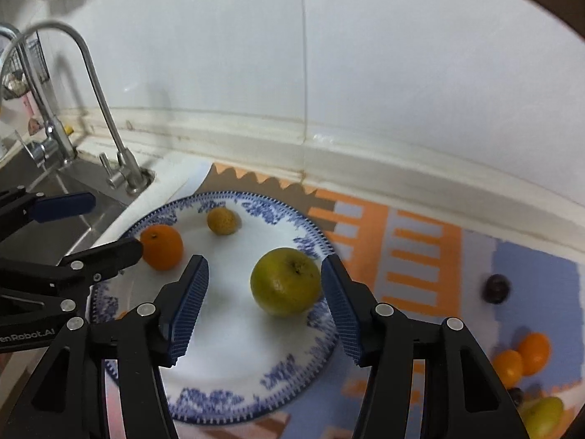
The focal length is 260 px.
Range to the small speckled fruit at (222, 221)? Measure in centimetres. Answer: Around 23.0 centimetres.
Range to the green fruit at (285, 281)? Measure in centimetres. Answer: Around 15.5 centimetres.
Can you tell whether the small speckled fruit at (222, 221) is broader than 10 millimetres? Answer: Yes
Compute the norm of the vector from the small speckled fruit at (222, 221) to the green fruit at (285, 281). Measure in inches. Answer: ~3.8 inches
